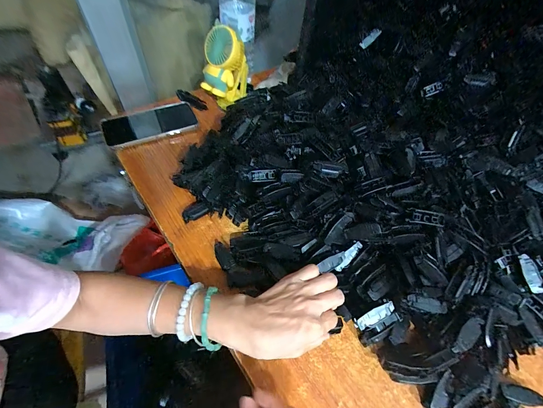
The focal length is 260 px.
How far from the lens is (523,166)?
0.39 meters

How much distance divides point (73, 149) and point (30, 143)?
1.275 ft

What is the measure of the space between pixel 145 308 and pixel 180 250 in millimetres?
94

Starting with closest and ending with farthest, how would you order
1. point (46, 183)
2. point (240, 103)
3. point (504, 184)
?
point (504, 184), point (240, 103), point (46, 183)

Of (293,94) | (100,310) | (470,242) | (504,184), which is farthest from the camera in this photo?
(293,94)

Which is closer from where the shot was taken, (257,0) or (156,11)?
(257,0)

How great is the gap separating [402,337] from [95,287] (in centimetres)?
36.2

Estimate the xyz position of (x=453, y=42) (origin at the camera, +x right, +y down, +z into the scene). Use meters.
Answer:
(0.343, -0.303, 0.491)

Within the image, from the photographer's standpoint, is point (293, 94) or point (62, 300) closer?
point (62, 300)

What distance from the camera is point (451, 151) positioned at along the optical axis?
399 millimetres

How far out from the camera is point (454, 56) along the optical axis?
19.10 inches

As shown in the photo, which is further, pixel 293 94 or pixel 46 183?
pixel 46 183

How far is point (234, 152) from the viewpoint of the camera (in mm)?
417

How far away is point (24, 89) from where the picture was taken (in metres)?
1.37

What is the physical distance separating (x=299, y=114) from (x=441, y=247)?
27.4 cm

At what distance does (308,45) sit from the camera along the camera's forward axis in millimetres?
520

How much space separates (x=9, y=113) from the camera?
4.435ft

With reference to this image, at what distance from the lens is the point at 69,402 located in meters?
0.36

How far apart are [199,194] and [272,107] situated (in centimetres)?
20.6

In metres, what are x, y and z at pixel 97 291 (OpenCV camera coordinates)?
(-0.195, 0.097, 0.293)

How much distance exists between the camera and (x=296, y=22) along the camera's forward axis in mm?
643

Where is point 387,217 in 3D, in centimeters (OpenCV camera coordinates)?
(15.3, 1.8, 34.6)

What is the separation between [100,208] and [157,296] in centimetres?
96.5
